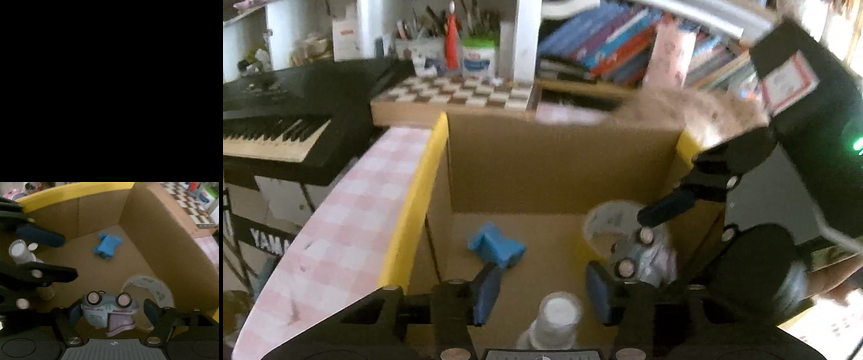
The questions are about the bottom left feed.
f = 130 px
camera range gap the tape roll near (x=155, y=288) over the pale blue toy car near (x=108, y=311): 9 centimeters
depth reading for the spot at (x=71, y=237): 24 centimeters
the spot at (x=156, y=220) depth estimate: 18 centimeters
sensor-to-spot at (x=101, y=203) distance: 19 centimeters
